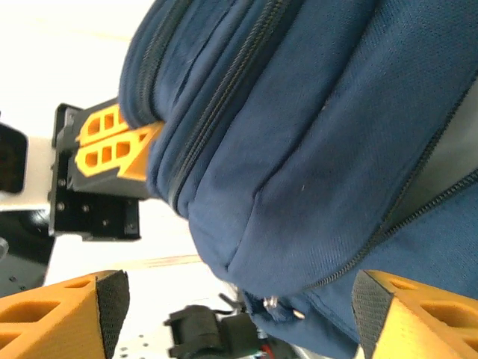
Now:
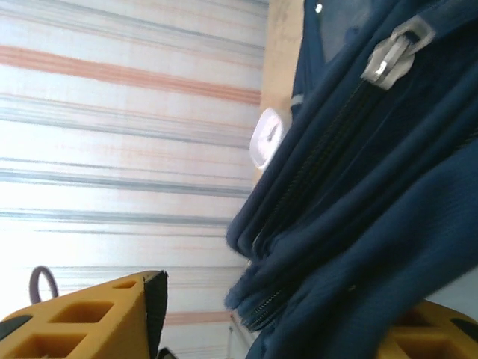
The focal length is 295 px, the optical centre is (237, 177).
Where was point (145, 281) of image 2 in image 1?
on the gripper
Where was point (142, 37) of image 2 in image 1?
out of view
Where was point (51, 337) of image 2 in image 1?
on the gripper
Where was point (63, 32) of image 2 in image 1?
out of view
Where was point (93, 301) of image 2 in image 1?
on the gripper
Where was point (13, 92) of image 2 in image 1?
out of view
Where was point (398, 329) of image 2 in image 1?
on the gripper
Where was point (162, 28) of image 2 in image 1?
out of view
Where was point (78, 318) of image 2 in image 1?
on the gripper
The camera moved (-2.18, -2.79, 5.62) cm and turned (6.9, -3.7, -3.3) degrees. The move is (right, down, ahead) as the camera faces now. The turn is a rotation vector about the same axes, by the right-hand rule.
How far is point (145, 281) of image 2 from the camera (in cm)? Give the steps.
Match in image 1: it moves with the camera, so can't triangulate
Depth ~ 8.1 cm
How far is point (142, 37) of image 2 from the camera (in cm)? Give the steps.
Match in image 1: out of view, so can't triangulate
Depth ~ 60.6 cm
